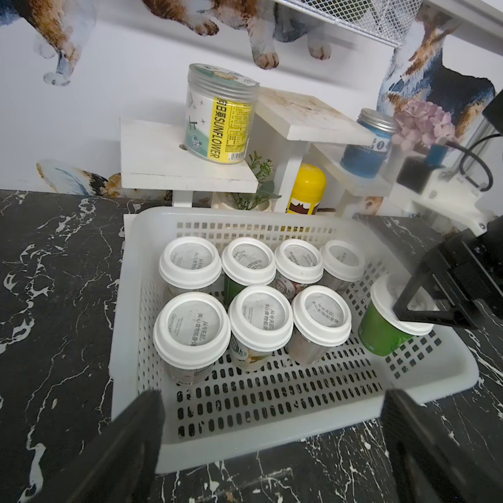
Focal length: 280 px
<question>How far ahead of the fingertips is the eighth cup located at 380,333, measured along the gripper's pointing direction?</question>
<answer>Something like 202mm.</answer>
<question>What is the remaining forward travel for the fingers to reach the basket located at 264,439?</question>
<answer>Looks like 55mm.</answer>
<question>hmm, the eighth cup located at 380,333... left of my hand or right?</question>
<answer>Right, I think.</answer>
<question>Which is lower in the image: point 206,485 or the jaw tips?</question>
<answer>Point 206,485 is lower in the image.</answer>
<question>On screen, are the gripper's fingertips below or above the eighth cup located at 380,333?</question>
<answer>The gripper's fingertips appear below the eighth cup located at 380,333 in the picture.</answer>
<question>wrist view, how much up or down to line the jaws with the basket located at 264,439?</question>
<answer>Offset is 113mm down.</answer>
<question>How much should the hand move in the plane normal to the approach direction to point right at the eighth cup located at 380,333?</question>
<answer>To line the gripper up with the eighth cup located at 380,333 in its own frame, it should move 131mm to the right and 160mm down.</answer>
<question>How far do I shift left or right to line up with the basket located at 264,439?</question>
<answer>For the basket located at 264,439: 8mm to the left.</answer>
